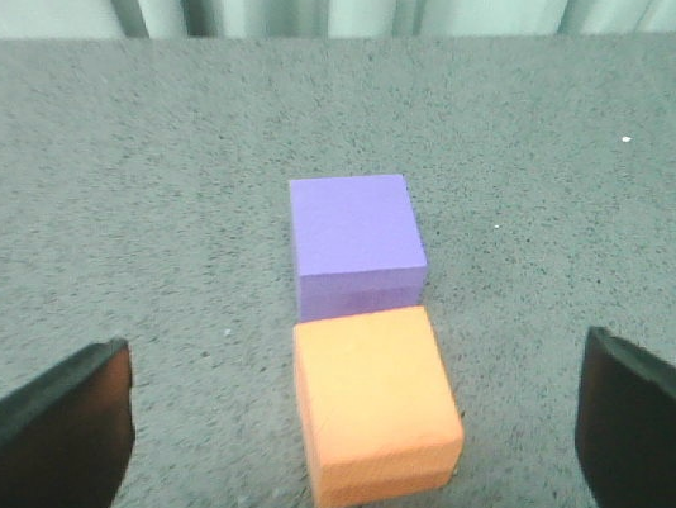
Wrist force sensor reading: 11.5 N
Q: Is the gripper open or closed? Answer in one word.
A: Open
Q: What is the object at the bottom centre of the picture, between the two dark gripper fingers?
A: An orange cube
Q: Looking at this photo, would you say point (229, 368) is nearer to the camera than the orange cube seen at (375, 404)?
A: no
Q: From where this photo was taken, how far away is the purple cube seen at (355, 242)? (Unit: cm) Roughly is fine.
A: 29
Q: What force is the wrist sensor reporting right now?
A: The wrist sensor is reporting a force of 11.5 N.
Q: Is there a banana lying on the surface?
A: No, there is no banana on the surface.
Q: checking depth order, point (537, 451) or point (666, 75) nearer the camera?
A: point (537, 451)
